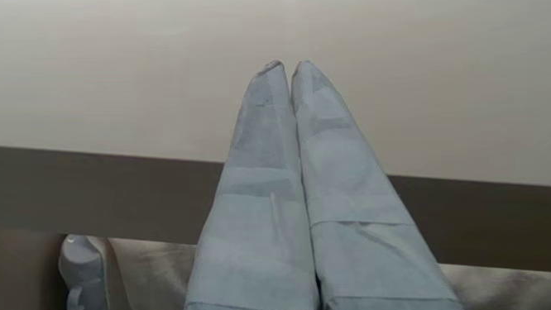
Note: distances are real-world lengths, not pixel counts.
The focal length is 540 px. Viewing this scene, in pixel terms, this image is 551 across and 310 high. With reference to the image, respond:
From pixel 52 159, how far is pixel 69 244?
35.5 centimetres

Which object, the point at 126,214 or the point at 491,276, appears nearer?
the point at 126,214

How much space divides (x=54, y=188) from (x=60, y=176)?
0.017 meters

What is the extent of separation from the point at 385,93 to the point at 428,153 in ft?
0.193

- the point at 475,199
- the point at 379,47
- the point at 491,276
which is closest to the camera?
the point at 475,199

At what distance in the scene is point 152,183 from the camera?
34.1 centimetres

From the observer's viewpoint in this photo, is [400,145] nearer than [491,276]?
Yes

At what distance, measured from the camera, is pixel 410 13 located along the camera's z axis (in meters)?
0.444

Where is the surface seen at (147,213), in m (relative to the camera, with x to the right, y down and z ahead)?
(-0.089, 0.040, 0.368)

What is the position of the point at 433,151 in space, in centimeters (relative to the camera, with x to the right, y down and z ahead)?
(9.6, -0.3, 33.6)

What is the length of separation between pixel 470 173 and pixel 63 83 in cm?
27.3

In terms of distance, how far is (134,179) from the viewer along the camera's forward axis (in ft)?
1.111

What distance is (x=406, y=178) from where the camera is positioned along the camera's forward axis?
32.3 cm

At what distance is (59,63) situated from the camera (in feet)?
1.248

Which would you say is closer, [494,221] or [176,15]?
[494,221]

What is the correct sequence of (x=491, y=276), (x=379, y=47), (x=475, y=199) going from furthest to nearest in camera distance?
(x=491, y=276), (x=379, y=47), (x=475, y=199)

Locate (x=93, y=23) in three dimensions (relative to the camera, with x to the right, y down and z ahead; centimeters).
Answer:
(-14.8, -10.6, 41.7)

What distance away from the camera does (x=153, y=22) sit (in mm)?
420

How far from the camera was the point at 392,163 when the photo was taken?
327 millimetres

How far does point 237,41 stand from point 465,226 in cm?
20.7

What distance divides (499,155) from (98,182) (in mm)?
252

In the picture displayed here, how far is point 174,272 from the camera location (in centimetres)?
66.4

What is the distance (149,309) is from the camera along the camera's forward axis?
26.84 inches
